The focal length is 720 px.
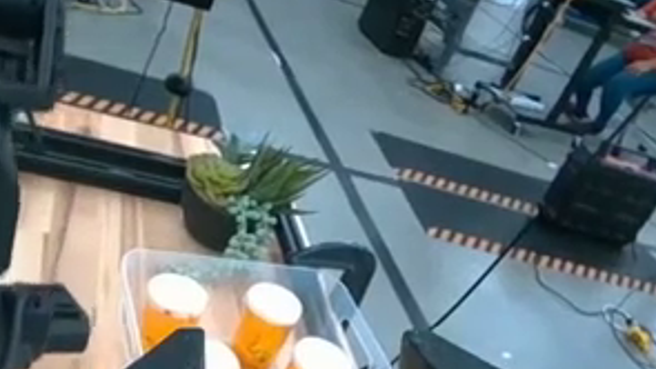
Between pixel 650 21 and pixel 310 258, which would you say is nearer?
pixel 310 258

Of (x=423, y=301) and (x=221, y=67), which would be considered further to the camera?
(x=221, y=67)

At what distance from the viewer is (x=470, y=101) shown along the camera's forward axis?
4983 mm

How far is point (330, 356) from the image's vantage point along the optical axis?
543 millimetres

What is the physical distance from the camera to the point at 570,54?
5.61m

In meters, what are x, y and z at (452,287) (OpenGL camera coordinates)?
(0.462, -0.395, -2.774)

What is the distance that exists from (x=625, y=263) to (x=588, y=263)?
309mm

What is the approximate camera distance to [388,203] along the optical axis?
10.481 feet

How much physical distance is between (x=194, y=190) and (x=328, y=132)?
9.651ft

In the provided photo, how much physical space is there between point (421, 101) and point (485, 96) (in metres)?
0.61

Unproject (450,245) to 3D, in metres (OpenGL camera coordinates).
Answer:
(0.502, -0.261, -3.086)

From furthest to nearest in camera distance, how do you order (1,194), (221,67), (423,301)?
(221,67) → (423,301) → (1,194)

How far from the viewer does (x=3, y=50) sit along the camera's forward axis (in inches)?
12.02

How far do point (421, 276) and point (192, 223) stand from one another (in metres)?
2.12

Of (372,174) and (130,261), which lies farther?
(372,174)

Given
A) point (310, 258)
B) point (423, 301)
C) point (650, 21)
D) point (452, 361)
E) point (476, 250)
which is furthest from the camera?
point (650, 21)

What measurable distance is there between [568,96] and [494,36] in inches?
28.33

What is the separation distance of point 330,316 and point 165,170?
29.8cm

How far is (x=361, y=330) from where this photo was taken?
1.910ft

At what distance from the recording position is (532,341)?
270.3cm

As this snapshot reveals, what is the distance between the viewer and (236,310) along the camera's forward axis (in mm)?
602

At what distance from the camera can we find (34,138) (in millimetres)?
738

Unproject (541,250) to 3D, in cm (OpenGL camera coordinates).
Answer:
(97.1, -30.9, -343.8)
